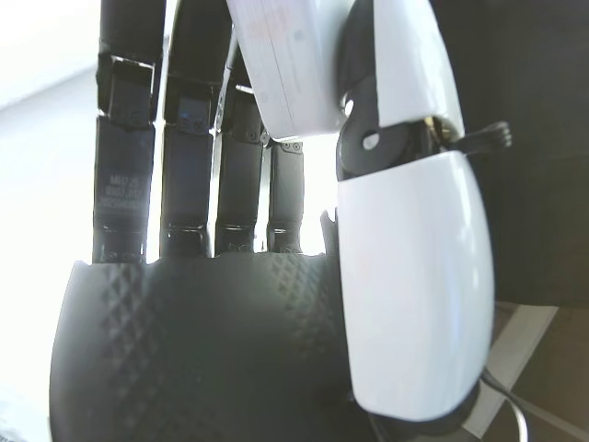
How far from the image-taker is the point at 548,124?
0.582 m

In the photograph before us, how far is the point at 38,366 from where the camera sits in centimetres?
36.4

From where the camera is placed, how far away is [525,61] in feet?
1.777

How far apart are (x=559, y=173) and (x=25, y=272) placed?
3.016ft

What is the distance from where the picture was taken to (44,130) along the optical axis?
12.94 inches

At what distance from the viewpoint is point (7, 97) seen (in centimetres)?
29.5

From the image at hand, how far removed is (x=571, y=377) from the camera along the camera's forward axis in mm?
1692

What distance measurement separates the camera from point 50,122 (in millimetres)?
329

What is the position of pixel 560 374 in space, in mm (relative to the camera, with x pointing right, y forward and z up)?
(1478, 1712, -758)

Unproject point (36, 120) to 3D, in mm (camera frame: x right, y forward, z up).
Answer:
(-292, 323, 134)

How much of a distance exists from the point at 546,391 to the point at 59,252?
230.5cm

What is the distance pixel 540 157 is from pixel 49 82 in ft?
2.688

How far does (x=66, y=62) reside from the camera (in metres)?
0.295

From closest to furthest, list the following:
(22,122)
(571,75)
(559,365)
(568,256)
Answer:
(22,122), (571,75), (568,256), (559,365)

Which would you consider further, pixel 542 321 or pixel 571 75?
pixel 542 321

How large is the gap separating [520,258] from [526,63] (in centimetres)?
47.3

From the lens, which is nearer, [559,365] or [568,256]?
[568,256]

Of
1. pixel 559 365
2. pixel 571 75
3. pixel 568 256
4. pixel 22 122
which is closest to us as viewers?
pixel 22 122

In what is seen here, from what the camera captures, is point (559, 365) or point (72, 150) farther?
point (559, 365)

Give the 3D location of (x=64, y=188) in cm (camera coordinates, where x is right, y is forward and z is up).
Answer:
(-27.7, 34.8, 6.3)

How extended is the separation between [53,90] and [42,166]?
8.4 cm

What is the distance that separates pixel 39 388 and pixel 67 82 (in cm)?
36.7

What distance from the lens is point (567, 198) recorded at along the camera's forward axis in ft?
2.122
